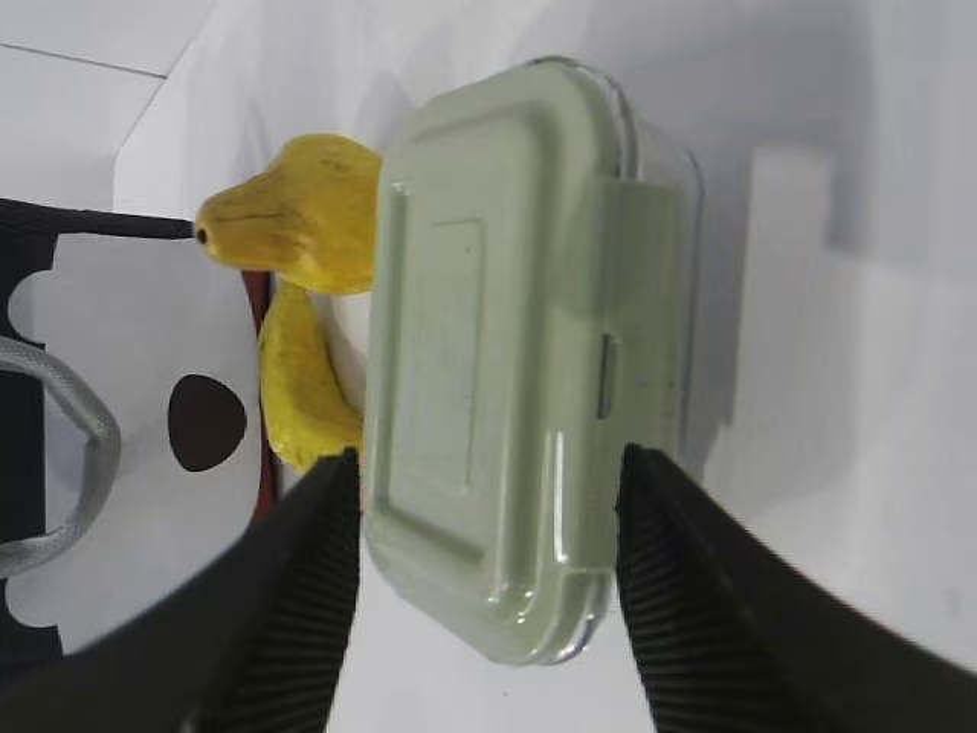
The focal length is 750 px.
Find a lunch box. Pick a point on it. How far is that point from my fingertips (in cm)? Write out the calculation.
Where the fingertips would meet: at (484, 495), depth ≈ 12.1 cm
Lunch box: at (519, 351), depth ≈ 16.9 cm
Forward = object depth - fingertip depth = 16.9 - 12.1 = 4.8 cm
Right of the fingertips ≈ 0.8 cm
Down from the fingertips ≈ -2.2 cm
Distance = sqrt(forward^2 + right^2 + down^2) = sqrt(4.8^2 + 0.8^2 + (-2.2)^2) = 5.3 cm
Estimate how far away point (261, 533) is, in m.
0.090
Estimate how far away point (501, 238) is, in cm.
17.6
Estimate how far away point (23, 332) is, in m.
0.393
